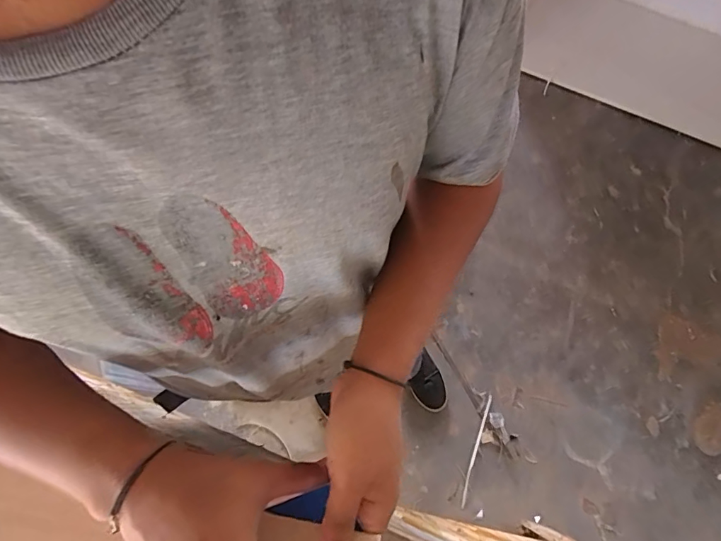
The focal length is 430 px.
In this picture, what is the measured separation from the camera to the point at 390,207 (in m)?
0.263

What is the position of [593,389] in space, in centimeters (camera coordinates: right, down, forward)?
(75.1, 38.0, 131.5)

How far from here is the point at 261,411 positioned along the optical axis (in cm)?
128.7

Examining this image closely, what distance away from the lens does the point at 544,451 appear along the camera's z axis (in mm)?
1262

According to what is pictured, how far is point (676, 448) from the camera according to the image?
1.261 meters

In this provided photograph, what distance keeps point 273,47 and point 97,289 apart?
14.9 centimetres

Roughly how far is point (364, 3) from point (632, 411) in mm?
1510

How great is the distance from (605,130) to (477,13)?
1.736 metres

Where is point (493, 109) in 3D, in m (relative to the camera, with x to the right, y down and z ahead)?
(0.094, -0.113, 0.293)

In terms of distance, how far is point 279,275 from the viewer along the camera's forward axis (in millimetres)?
271

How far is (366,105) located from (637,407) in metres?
1.493

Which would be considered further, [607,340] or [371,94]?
[607,340]

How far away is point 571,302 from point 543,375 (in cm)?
27.9

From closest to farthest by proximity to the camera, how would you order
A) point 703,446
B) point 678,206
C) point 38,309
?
point 38,309 < point 703,446 < point 678,206

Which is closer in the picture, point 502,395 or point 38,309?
point 38,309

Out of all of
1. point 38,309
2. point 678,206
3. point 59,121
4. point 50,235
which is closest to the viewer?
point 59,121

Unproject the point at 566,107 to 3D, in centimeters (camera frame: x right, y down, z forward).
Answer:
(82.0, -64.5, 163.4)

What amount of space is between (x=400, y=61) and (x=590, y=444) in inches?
55.49

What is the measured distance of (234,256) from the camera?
248 mm

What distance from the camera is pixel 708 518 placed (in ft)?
3.969

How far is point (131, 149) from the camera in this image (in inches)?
7.09

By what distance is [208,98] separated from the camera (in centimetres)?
17.7
